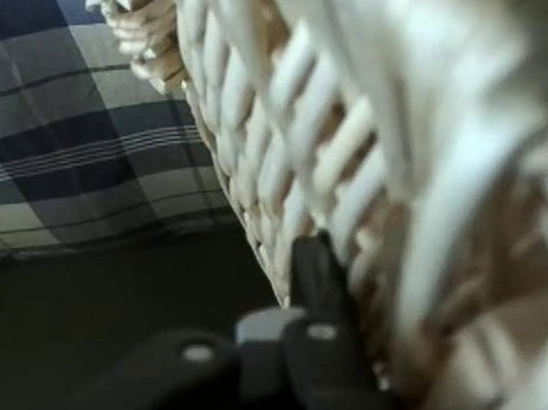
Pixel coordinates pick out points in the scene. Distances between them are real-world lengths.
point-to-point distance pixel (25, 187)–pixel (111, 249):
11.5 inches
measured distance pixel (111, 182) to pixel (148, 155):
3.0 inches
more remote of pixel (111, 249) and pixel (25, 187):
pixel (111, 249)
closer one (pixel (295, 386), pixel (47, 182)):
pixel (295, 386)
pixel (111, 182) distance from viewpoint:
46.0 inches
